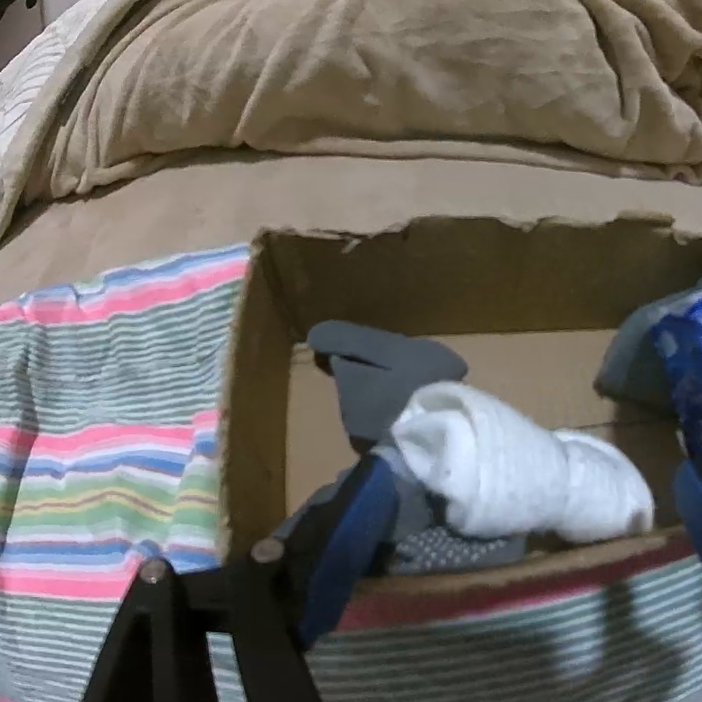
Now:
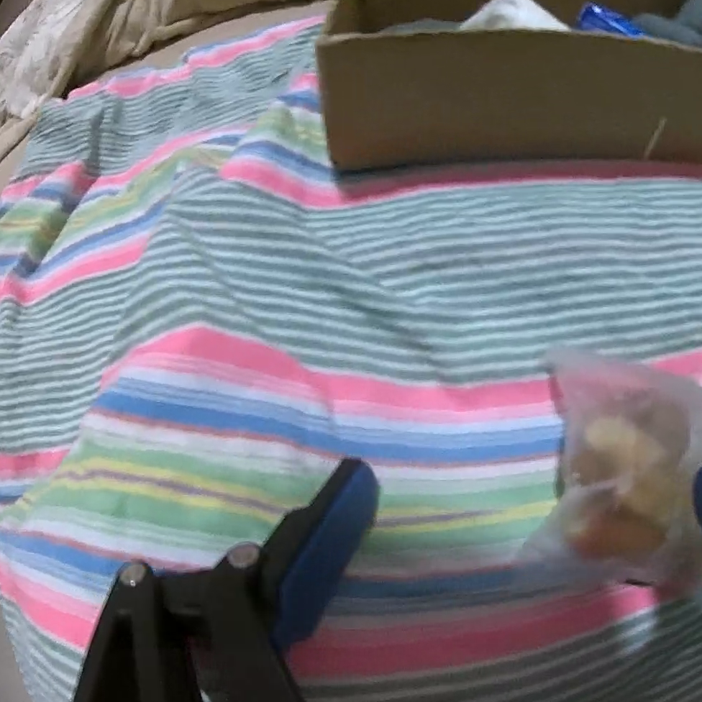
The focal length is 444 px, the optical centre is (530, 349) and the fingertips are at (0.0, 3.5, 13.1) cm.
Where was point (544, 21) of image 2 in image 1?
[498, 480]
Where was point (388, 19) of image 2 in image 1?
[313, 311]
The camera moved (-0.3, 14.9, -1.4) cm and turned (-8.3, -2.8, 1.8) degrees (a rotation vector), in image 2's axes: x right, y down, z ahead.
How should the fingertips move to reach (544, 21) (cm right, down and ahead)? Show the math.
In image 1: (498, 480)
Lens distortion: too large to triangulate
Depth ≈ 14.7 cm
Right of the camera ≈ 0.6 cm
Down from the camera ≈ -13.6 cm
Offset = (right, down, depth) - fingertips = (0.6, -13.6, 14.7) - (0.0, 3.5, 13.1) = (0.6, -17.1, 1.6) cm
Between the fingers? no
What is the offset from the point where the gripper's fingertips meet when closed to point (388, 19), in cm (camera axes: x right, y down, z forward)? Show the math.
In image 1: (313, 311)
Lens distortion: too large to triangulate
Depth ≈ 18.9 cm
Right of the camera ≈ -8.1 cm
Down from the camera ≈ -18.7 cm
Offset = (right, down, depth) - fingertips = (-8.1, -18.7, 18.9) - (0.0, 3.5, 13.1) = (-8.1, -22.2, 5.8) cm
Between the fingers? no
